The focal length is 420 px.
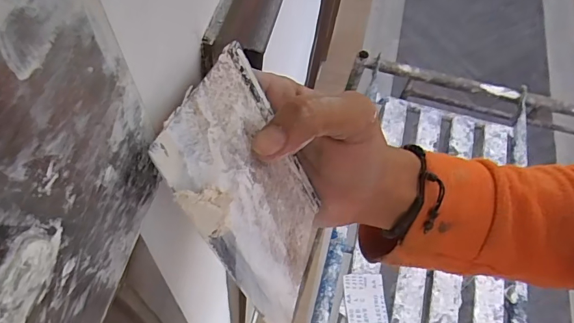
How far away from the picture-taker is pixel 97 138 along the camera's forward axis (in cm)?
12.2

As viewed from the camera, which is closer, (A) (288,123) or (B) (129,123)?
(B) (129,123)

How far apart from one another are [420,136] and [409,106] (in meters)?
0.12

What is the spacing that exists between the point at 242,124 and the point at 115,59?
84 millimetres

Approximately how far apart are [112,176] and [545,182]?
0.29m

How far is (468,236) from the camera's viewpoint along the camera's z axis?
290mm

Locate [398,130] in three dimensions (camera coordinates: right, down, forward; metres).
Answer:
(0.342, -0.093, 1.359)

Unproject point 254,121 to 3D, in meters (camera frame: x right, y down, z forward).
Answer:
(-0.017, -0.020, 0.213)

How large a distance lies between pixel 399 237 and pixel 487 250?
0.195 feet

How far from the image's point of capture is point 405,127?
137.2cm

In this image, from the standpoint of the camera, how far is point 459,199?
0.28 meters

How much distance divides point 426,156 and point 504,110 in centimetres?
144.2

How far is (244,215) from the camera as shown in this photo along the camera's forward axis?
181 mm

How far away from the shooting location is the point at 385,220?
287 mm

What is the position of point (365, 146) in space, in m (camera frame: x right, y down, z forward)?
(0.040, -0.007, 0.225)

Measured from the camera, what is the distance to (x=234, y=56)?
207 millimetres

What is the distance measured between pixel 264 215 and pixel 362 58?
138.1 cm

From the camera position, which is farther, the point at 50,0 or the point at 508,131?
the point at 508,131

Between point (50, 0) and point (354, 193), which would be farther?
point (354, 193)

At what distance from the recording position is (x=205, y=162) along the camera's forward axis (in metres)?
0.17

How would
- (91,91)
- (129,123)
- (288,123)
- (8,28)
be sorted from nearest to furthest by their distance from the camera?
(8,28) → (91,91) → (129,123) → (288,123)

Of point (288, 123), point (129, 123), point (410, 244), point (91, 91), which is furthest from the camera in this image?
point (410, 244)

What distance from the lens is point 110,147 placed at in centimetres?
13.0
